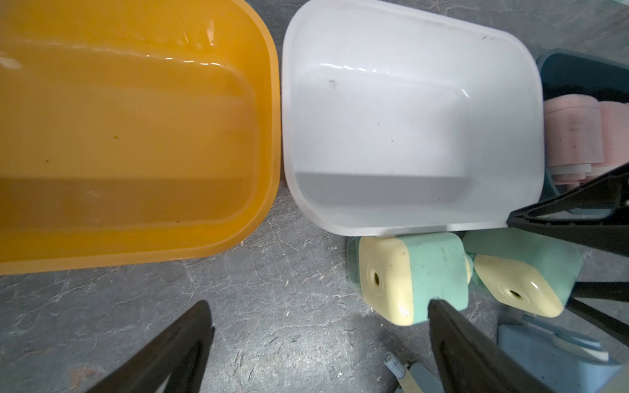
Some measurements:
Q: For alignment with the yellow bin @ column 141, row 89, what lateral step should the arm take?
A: Left: 14.4 centimeters.
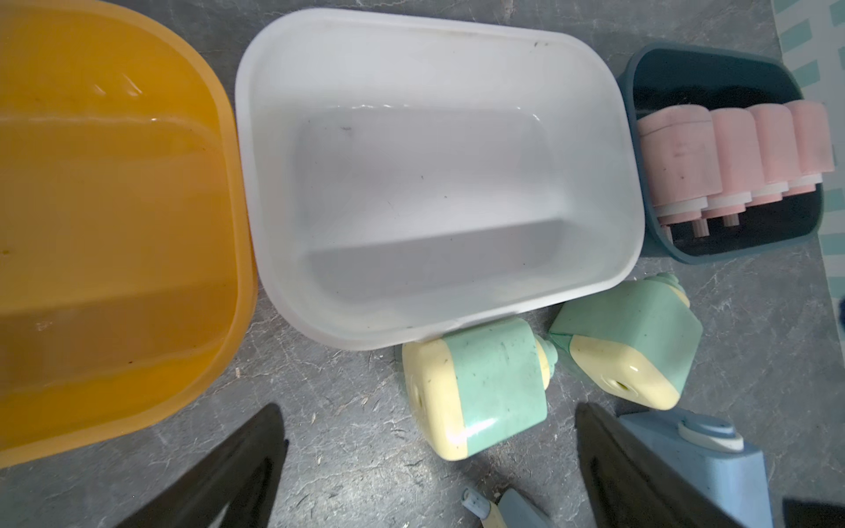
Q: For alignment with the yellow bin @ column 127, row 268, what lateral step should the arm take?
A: Left: 16.7 centimeters.
